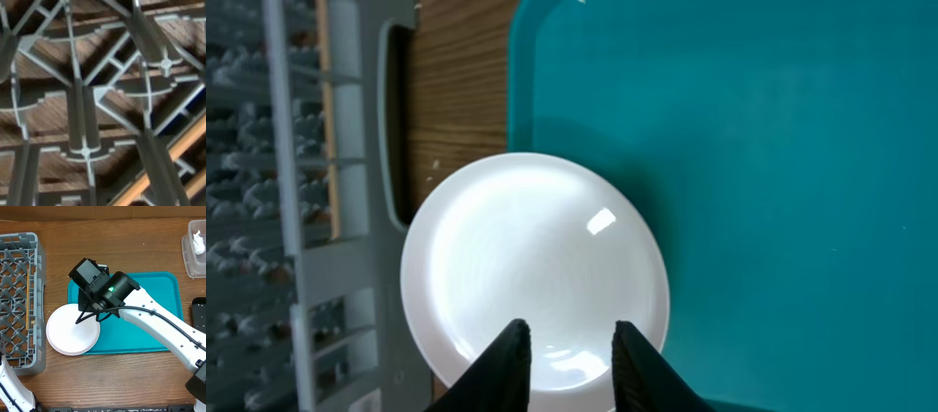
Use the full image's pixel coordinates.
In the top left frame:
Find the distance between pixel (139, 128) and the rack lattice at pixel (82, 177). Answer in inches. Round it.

2 in

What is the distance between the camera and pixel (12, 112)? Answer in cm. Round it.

28 cm

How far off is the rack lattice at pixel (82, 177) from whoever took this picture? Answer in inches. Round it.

12 in

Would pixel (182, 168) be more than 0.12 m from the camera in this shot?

yes

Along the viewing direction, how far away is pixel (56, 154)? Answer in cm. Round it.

30 cm

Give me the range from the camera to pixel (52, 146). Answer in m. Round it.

0.29 m

